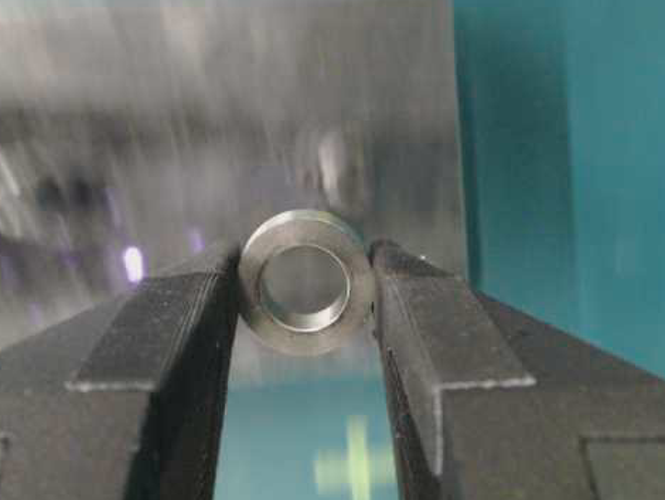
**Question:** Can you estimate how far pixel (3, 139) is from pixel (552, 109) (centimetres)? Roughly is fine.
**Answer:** 16 cm

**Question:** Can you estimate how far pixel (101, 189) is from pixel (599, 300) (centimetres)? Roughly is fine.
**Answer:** 15 cm

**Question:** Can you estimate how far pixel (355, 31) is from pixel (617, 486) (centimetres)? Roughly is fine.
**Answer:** 19 cm

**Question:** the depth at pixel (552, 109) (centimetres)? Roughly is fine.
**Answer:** 28 cm

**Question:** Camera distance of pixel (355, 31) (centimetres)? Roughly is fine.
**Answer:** 25 cm

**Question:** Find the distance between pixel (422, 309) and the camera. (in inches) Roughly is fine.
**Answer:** 5 in

